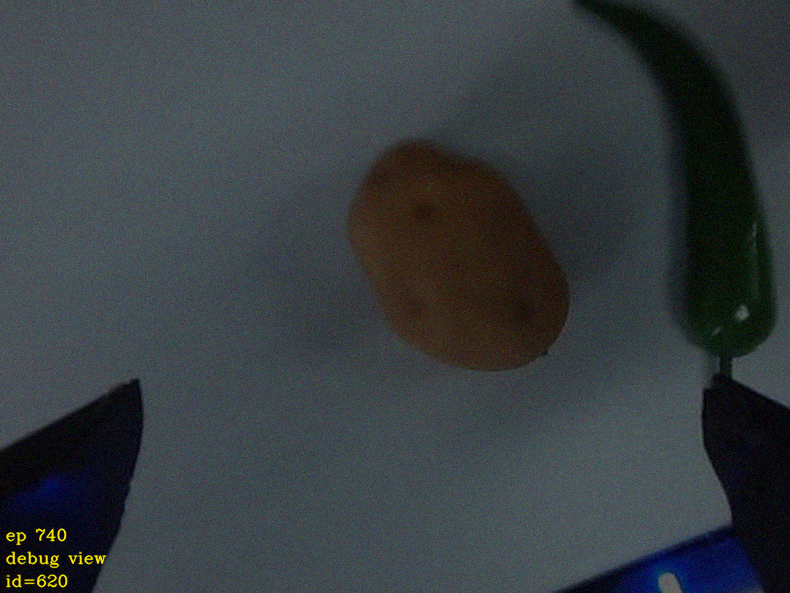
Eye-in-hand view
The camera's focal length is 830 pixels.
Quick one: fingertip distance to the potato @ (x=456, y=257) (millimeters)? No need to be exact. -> ~139 mm
